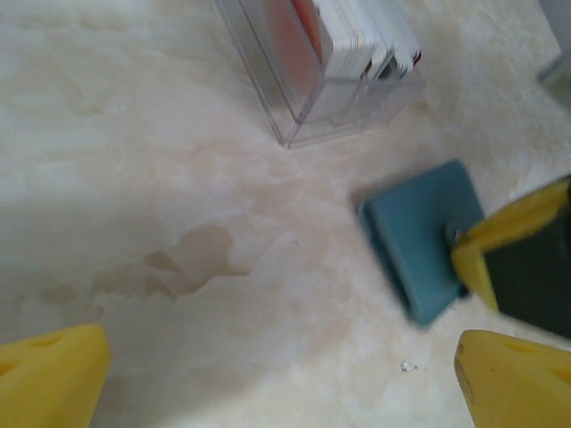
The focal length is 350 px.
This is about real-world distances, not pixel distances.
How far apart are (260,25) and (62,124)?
0.095 m

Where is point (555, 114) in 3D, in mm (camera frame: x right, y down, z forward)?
(329, -122, 414)

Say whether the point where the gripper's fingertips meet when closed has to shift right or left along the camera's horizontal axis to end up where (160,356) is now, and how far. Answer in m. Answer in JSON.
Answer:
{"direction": "left", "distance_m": 0.046}

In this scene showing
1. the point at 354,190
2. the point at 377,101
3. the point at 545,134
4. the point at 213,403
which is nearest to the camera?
the point at 213,403

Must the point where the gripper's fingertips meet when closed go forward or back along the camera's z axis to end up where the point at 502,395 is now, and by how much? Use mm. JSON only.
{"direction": "back", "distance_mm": 18}

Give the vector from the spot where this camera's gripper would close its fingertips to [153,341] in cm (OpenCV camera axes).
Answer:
(-4.9, 1.3, 4.0)

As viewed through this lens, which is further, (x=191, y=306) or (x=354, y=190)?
(x=354, y=190)

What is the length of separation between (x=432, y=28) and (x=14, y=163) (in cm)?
34.5

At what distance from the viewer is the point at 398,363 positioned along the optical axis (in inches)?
7.40

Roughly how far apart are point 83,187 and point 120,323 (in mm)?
55

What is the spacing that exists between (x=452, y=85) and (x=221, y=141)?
24.1 centimetres

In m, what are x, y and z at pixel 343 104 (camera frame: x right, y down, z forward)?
(0.030, -0.053, 0.166)

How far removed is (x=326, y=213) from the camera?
0.638 ft

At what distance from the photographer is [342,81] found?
0.451 feet

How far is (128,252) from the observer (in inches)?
5.45

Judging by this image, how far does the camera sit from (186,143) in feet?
0.541

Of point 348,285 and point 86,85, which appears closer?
point 86,85

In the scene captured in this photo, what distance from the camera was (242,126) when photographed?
18.4 centimetres

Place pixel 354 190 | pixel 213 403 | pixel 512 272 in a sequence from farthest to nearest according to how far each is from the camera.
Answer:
pixel 354 190, pixel 512 272, pixel 213 403

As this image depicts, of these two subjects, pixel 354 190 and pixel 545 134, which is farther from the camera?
pixel 545 134

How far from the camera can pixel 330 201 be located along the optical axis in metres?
0.198

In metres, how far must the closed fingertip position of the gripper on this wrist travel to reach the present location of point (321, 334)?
0.082

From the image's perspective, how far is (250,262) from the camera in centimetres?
16.3

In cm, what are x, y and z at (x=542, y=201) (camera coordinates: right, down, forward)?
(14.0, -0.8, 18.5)

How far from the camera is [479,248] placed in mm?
178

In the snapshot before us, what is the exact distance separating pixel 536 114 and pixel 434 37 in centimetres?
16.6

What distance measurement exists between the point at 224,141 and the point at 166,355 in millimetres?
101
